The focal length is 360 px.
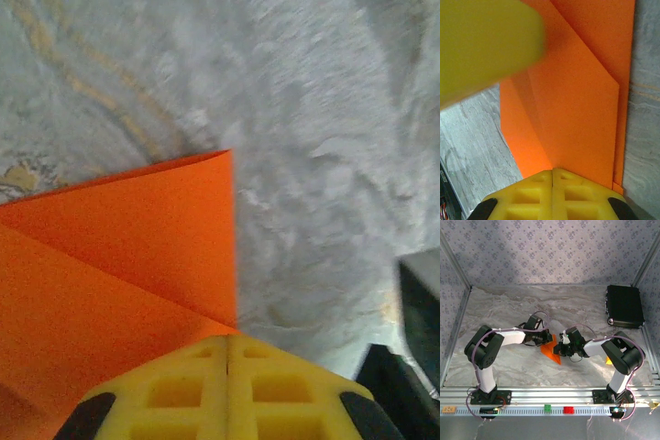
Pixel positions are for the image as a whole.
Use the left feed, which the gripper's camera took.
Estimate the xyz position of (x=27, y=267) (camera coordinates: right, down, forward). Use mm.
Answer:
(-38, 9, 70)

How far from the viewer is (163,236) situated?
9.3cm

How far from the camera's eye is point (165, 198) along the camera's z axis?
91 mm

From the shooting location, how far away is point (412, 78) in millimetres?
181

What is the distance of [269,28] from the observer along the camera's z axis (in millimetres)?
104

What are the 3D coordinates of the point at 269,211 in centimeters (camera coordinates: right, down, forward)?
(1.7, -0.3, 12.5)

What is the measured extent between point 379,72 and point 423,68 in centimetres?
5.2

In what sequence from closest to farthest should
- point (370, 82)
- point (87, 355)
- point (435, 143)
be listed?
point (87, 355) → point (370, 82) → point (435, 143)

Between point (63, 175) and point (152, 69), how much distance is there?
1.23 inches

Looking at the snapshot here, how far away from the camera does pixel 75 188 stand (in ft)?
0.25

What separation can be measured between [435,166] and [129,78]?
229mm

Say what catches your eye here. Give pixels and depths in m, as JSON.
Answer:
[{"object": "sheet", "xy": [106, 267], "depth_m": 0.084}]

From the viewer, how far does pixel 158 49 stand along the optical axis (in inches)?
3.21

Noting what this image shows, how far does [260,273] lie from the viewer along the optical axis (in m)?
0.13

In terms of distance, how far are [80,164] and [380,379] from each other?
143 mm

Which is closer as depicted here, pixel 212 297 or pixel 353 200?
pixel 212 297

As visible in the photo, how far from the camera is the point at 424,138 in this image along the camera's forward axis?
0.21 metres

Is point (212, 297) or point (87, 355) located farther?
point (212, 297)
